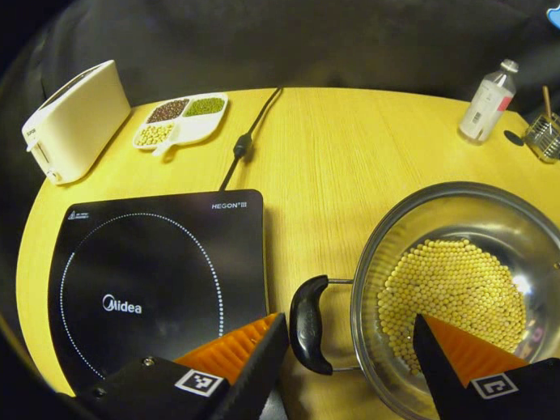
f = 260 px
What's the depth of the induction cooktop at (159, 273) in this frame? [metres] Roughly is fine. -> About 0.20 metres.
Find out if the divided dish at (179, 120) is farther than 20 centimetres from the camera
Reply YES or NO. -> YES.
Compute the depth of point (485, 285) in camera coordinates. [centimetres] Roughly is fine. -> About 19 centimetres.
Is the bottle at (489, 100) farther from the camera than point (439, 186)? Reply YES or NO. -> YES.
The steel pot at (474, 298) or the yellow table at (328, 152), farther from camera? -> The yellow table.
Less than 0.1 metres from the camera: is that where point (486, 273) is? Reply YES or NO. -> NO.
